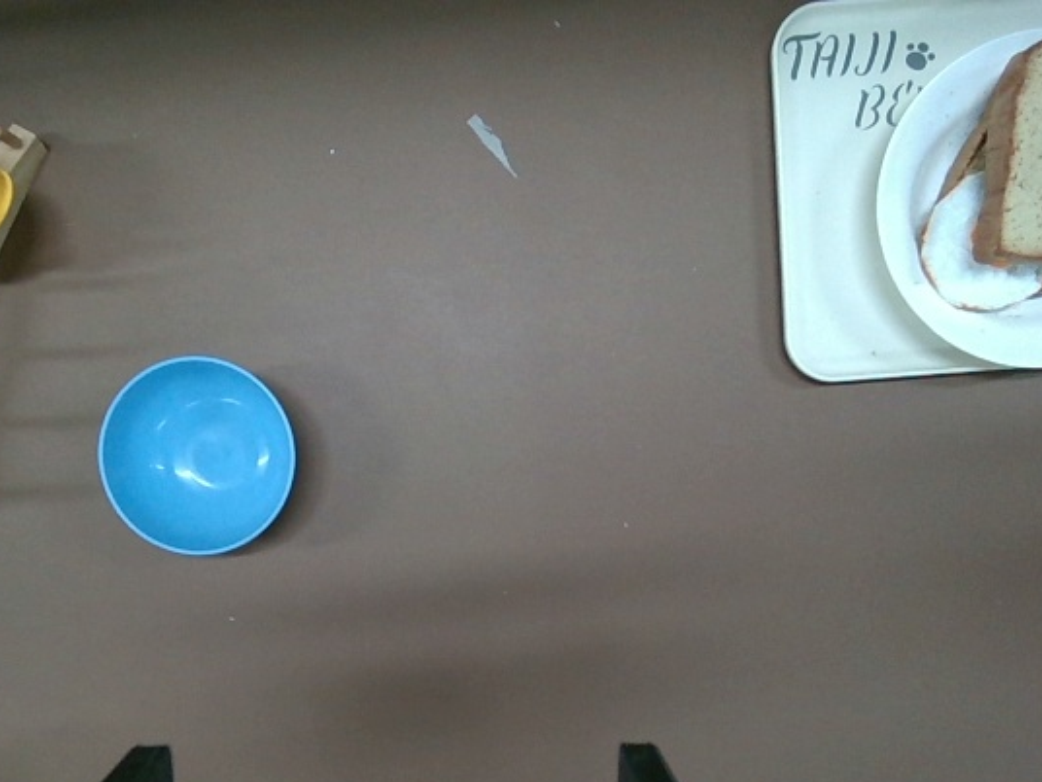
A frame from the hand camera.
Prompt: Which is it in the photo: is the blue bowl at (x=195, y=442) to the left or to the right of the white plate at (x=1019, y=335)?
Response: Left.

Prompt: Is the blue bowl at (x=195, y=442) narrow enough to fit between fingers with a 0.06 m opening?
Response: No.

